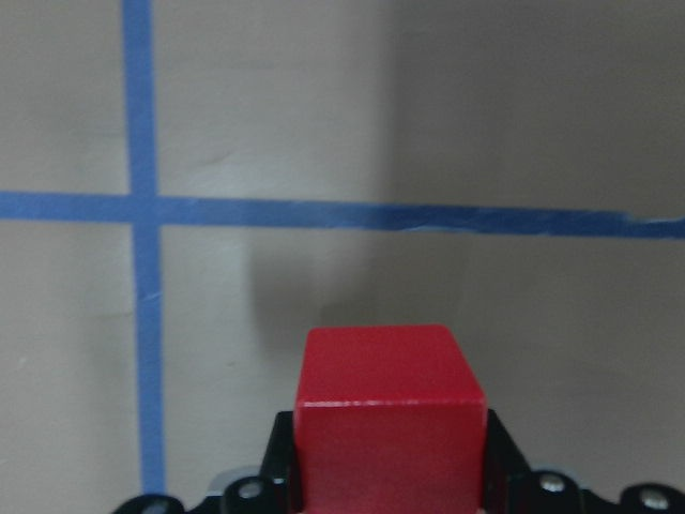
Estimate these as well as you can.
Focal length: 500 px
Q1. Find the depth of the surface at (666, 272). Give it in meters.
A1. 0.187 meters

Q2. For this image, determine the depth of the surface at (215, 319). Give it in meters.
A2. 0.187 meters

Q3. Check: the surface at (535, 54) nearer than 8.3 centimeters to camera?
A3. no

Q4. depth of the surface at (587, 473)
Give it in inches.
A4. 8.2 inches

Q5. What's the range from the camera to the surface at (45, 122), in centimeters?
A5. 16.8 centimeters

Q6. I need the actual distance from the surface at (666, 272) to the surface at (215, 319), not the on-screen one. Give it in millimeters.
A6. 171 millimeters

